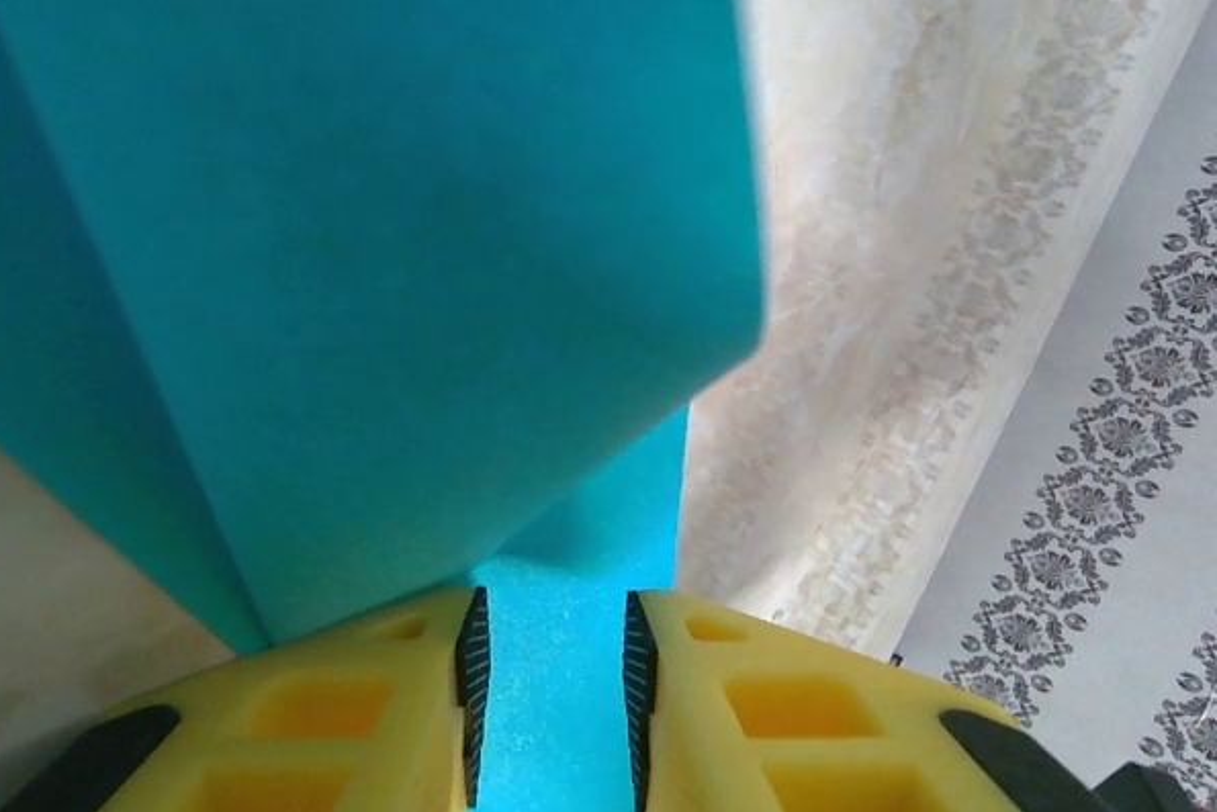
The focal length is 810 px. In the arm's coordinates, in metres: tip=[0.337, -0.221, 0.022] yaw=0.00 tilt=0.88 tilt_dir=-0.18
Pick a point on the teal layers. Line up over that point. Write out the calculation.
Teal layers: pixel (361, 203)
Spot straight below the gripper: (505, 588)
Gap right in the image ≈ -0.012 m
Gap up in the image ≈ 0.055 m
Image right, in the arm's axes = (cos(yaw), sin(yaw)) = (cos(0.00), sin(0.00)) = (1.000, 0.000)
Image up, in the arm's axes = (-sin(yaw), cos(yaw)) = (0.000, 1.000)
Move = gap right × image right + gap up × image up = -0.012 × (1.000, 0.000) + 0.055 × (0.000, 1.000) = (-0.012, 0.055) m
Target = tip + move = (0.337, -0.221) + (-0.012, 0.055) = (0.325, -0.166) m
Distance to move = √((-0.012)² + 0.055²) = 0.056 m
Lined up to begin with (within 0.02 m)? 0.056 ≥ 0.02, so no
